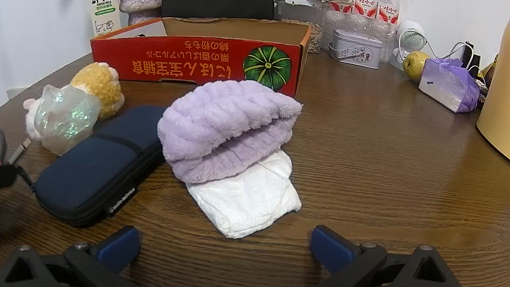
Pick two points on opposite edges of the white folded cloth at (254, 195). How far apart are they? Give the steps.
True size ≈ 6.1 cm
Endpoints: (205, 214), (291, 182)
Size in pixels = √((291 - 205)² + (214 - 182)²) = 92 px
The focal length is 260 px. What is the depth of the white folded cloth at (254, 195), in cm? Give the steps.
Depth = focal length · true size / size in pixels = 260 · 6.1 / 92 = 17.2 cm
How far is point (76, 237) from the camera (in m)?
0.152
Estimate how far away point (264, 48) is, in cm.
28.2
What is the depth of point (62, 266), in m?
0.073
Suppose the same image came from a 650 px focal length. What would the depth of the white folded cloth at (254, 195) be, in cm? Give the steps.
Depth = focal length · true size / size in pixels = 650 · 6.1 / 92 = 43.1 cm
